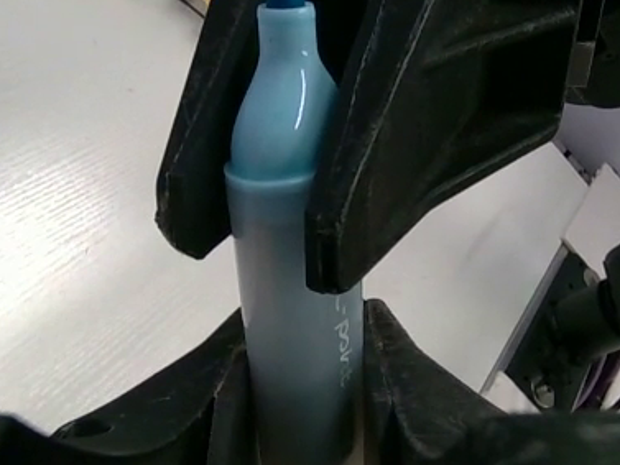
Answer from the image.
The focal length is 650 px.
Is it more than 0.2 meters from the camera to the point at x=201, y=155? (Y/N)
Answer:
N
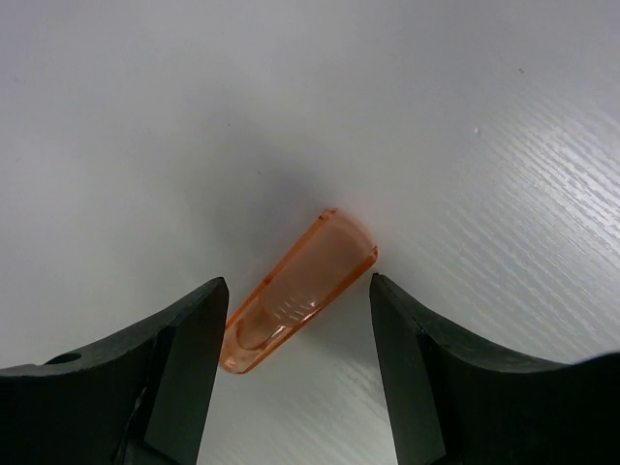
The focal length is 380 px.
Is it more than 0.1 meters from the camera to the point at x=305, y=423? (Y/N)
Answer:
Y
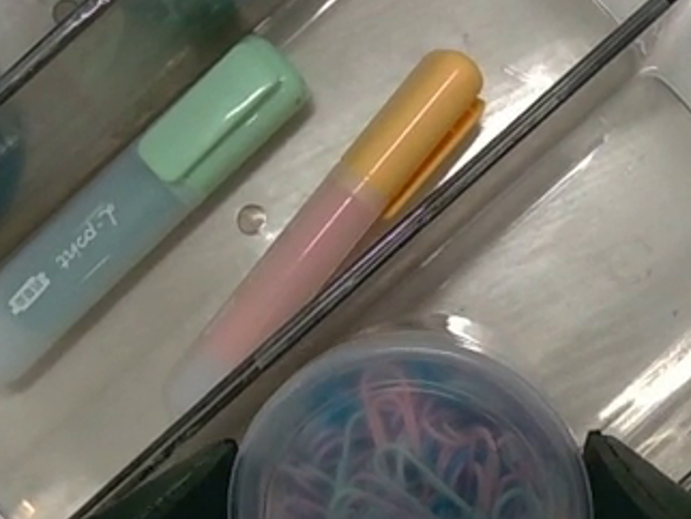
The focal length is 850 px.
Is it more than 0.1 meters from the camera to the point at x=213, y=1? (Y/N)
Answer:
Y
